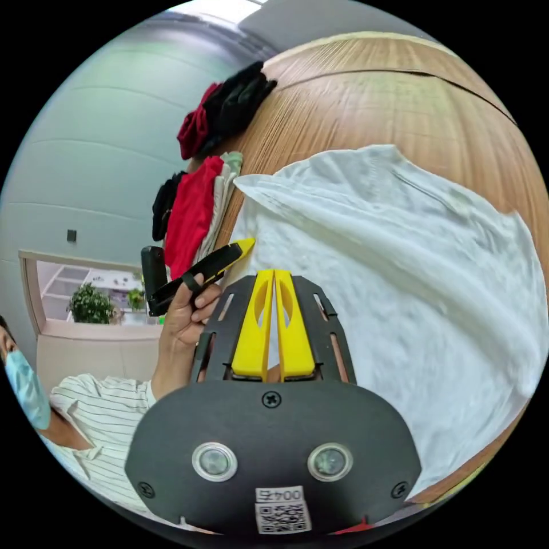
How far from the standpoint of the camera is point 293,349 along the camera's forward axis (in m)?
0.069

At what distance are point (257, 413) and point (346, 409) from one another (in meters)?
0.030

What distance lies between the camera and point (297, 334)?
0.075m

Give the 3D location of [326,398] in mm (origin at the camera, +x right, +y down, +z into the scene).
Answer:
(17, 41, 45)

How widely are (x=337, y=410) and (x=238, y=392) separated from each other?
0.113 feet

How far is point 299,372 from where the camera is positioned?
0.060 meters

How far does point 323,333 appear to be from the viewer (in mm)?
75

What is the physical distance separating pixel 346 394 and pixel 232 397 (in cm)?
4.0

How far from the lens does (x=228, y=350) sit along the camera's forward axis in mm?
67

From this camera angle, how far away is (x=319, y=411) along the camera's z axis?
0.041 metres

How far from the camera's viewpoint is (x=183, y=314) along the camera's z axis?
17.3 centimetres

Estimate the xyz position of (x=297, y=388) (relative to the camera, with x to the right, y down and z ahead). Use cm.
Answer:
(0.8, 3.8, 4.9)

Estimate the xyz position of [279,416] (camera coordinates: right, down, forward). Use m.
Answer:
(0.001, 0.044, 0.041)

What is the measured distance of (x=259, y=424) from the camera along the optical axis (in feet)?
0.126

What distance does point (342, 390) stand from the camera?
4.7 centimetres
